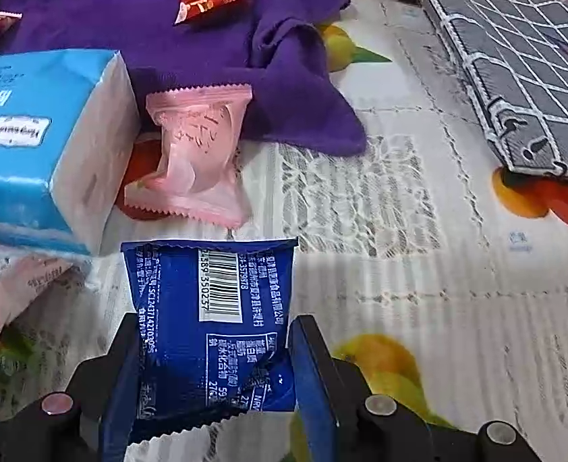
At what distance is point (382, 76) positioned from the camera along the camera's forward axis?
10.23 inches

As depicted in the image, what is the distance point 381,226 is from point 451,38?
157mm

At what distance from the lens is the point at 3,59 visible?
0.516 ft

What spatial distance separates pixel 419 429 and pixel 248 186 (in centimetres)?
14.8

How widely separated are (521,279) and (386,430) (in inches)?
5.80

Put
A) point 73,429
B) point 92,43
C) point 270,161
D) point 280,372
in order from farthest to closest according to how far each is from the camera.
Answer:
point 92,43, point 270,161, point 280,372, point 73,429

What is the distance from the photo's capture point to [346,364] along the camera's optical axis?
0.304ft

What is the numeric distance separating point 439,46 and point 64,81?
0.929ft

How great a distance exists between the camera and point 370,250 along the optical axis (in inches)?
7.25

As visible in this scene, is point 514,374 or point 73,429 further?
point 514,374

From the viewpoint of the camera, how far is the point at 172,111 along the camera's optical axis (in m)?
0.189

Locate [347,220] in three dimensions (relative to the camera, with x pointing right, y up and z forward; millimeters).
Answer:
(30, 5, 192)

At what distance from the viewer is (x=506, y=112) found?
21.0 cm

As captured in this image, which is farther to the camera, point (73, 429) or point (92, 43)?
point (92, 43)

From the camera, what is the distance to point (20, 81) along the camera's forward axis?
0.481 feet

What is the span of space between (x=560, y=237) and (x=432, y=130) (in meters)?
0.100

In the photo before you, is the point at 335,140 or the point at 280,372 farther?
the point at 335,140

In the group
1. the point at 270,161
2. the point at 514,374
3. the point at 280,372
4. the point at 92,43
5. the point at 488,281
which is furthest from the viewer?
the point at 92,43

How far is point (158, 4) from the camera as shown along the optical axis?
0.300 meters

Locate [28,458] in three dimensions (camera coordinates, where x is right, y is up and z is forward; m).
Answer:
(-0.041, -0.040, 0.053)

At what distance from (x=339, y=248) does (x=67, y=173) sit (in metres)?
0.117

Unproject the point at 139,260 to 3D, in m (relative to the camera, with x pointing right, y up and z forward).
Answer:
(-0.042, -0.009, 0.115)

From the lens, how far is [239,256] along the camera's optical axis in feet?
0.391
